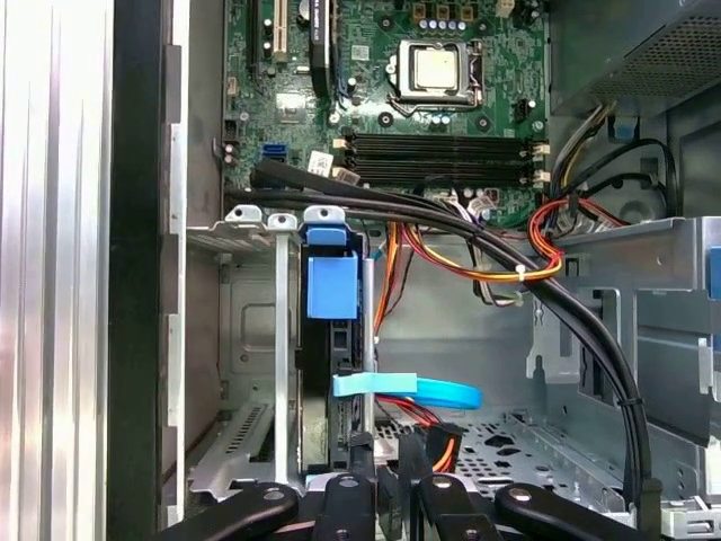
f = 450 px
In the actual world, the caged disk @ column 329, row 372 is how far from the point at column 199, row 187 (cm)?
14.6
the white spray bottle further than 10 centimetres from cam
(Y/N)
Not in frame
